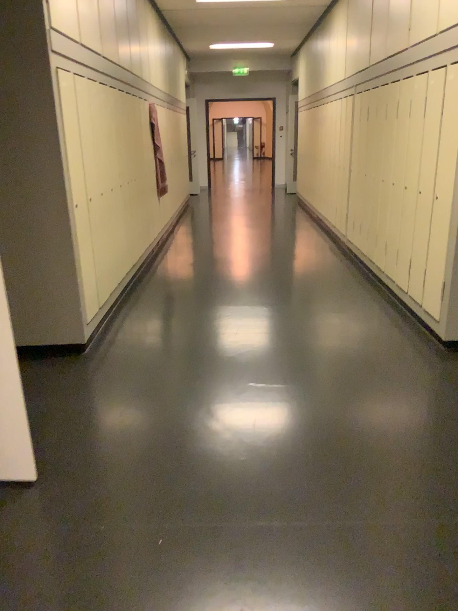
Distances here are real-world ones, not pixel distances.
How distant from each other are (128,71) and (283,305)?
256 centimetres

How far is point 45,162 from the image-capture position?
2994mm

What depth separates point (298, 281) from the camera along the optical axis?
480 centimetres

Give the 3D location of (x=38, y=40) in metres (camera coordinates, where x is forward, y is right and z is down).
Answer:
(2.79, -1.05, -1.42)

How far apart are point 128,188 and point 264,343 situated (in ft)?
7.17

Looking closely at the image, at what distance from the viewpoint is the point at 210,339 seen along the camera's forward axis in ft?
11.7

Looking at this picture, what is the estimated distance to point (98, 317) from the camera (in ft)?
12.2

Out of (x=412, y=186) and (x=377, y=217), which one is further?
(x=377, y=217)

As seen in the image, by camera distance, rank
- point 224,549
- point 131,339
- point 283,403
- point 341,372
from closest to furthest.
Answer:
point 224,549 → point 283,403 → point 341,372 → point 131,339

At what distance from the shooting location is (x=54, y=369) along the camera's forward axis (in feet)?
10.4

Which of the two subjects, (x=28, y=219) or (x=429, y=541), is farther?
(x=28, y=219)

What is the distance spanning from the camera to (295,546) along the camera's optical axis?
70.1 inches

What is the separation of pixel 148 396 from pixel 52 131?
1.63 m

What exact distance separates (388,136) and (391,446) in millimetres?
2912

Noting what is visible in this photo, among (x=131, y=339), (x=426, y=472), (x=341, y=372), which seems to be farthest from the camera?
(x=131, y=339)

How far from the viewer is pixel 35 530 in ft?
6.15

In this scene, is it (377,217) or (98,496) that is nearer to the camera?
(98,496)

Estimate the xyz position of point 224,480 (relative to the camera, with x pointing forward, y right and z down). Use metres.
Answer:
(2.13, -0.02, 0.76)

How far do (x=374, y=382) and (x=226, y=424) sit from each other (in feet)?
3.13

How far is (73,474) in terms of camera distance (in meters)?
2.18

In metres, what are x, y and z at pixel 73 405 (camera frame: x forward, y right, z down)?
(2.73, -0.83, 0.58)

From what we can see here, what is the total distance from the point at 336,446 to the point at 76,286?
6.26 ft

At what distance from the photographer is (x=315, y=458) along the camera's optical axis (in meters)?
2.26
